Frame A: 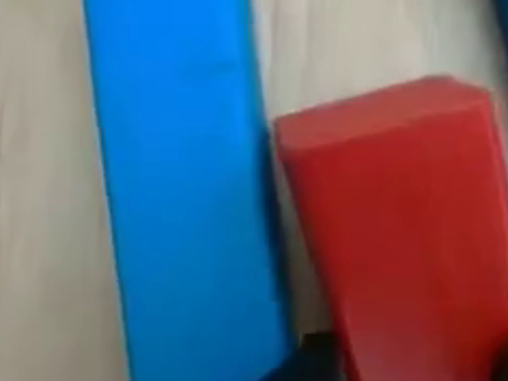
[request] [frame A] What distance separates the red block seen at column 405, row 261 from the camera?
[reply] 0.090 metres
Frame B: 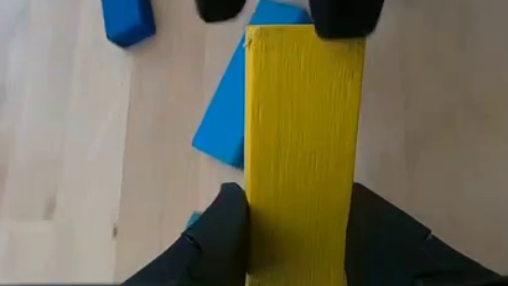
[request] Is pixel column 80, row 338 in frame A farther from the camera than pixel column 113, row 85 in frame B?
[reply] no
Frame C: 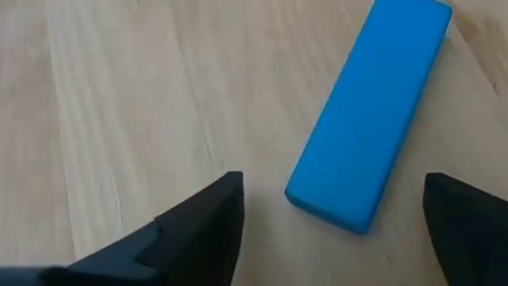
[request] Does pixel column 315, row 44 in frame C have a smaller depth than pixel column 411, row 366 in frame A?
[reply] no
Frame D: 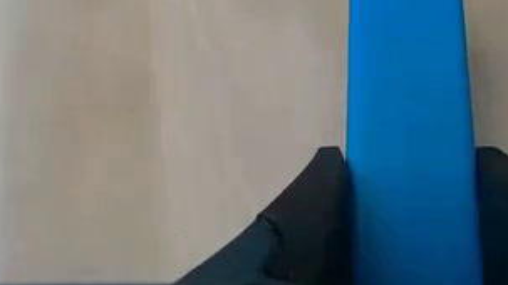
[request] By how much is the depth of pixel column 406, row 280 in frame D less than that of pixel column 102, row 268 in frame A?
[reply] 0.027 metres
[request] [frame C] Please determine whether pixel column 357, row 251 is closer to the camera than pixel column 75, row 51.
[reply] yes
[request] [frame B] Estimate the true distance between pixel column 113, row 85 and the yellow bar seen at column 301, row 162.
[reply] 0.171 metres
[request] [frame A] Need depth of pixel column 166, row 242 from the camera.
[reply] 0.098 metres
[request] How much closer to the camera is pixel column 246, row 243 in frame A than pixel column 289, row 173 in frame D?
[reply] 0.037 metres
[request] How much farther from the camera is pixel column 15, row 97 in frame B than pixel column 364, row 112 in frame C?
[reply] 0.156 metres
